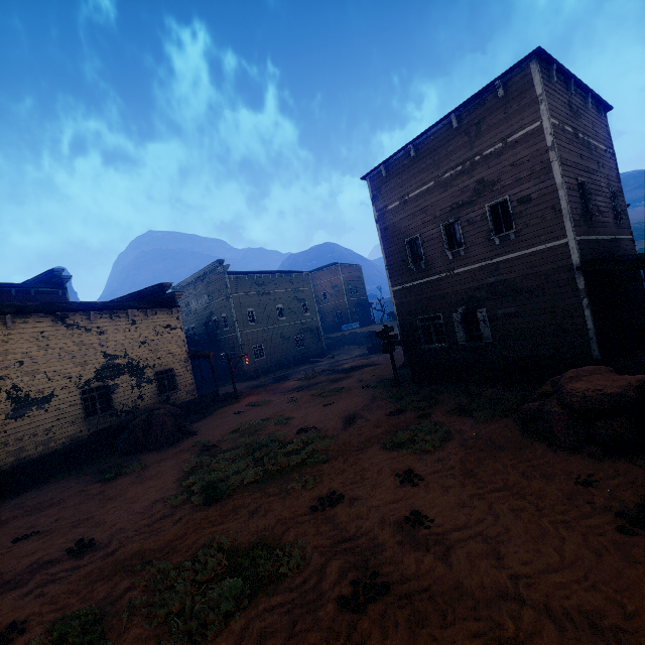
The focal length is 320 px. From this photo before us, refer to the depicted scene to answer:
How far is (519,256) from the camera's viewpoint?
1183cm

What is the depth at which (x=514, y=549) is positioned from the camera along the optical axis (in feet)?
15.7

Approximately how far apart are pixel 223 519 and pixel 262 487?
1.40 meters

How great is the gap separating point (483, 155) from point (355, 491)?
12515mm

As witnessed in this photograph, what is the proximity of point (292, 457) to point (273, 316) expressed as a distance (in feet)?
90.1

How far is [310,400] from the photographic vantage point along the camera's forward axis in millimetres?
18031

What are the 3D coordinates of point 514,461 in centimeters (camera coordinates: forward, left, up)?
(718, -427, -308)

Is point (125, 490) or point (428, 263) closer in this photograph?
point (125, 490)

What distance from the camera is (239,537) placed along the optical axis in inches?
260

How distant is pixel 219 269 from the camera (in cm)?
3356

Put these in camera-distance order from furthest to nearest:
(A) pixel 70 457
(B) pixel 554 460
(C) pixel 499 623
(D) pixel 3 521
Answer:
(A) pixel 70 457 → (D) pixel 3 521 → (B) pixel 554 460 → (C) pixel 499 623

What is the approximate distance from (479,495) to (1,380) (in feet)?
56.4

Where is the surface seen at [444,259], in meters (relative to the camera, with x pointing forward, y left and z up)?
(14.22, -5.40, 2.78)

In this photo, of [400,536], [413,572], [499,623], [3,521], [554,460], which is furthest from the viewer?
[3,521]

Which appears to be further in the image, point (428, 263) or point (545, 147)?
point (428, 263)

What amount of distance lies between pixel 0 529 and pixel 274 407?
36.4ft

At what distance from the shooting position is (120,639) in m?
4.74

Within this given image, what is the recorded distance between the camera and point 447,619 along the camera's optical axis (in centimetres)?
394

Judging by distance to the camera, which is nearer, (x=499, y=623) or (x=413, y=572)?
(x=499, y=623)

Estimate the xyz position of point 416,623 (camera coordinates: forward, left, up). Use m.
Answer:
(4.01, -1.17, -3.74)

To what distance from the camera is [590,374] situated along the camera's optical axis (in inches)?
322

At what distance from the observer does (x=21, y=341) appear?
13672mm

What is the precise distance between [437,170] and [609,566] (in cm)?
1371
